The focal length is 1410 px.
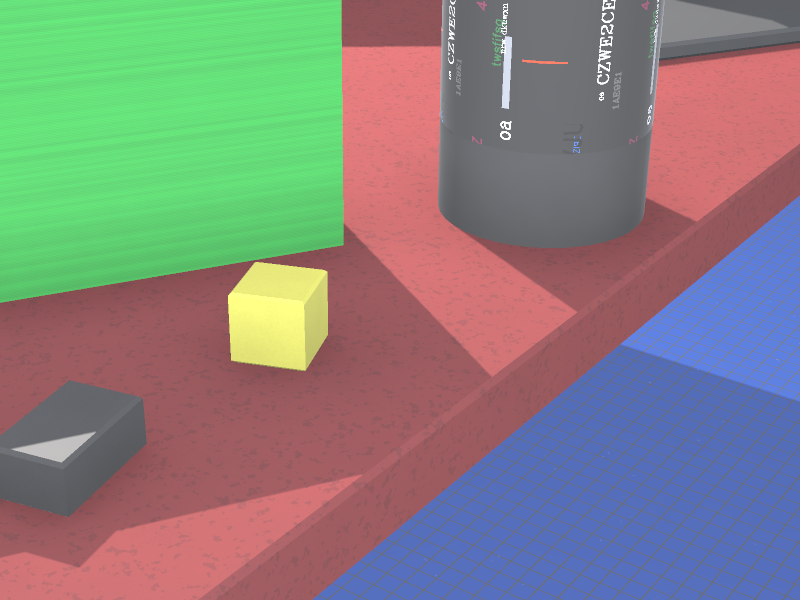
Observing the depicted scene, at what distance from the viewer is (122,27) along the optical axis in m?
0.495

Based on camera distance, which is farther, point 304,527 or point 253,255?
point 253,255

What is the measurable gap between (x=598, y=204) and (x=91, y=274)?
199 mm

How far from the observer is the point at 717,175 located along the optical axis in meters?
0.639

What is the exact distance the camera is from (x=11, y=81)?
19.18 inches

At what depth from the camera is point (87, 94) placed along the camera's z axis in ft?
1.640

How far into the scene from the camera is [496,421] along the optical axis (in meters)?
0.482

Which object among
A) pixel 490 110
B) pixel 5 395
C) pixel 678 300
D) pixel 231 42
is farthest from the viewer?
pixel 678 300

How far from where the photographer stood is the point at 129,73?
503mm

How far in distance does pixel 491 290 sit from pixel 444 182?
0.073 m

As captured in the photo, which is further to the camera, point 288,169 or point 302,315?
point 288,169

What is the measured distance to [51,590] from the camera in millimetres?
372

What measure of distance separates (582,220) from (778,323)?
54.11 inches

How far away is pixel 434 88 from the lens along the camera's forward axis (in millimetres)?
745

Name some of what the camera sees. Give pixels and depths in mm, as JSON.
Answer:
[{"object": "block", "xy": [70, 447], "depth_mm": 400}]

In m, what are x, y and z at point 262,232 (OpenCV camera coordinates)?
(-0.054, -0.026, 0.551)

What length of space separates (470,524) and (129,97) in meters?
1.019

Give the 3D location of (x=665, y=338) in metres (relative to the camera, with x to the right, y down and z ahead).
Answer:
(0.343, 0.050, 1.828)
